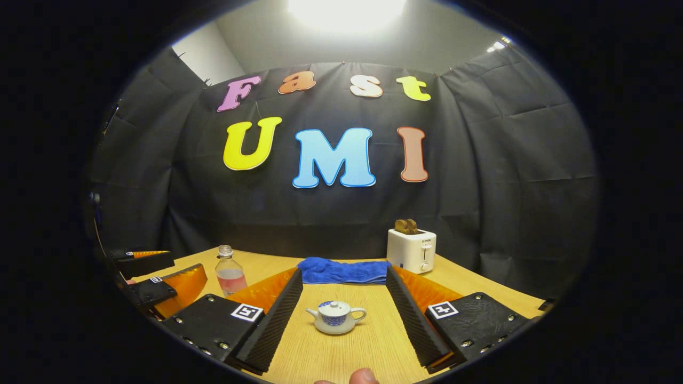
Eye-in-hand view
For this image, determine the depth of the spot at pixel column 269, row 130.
approx. 707 mm
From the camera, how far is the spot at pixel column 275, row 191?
approx. 703 mm
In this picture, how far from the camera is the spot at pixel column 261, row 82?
approx. 761 mm
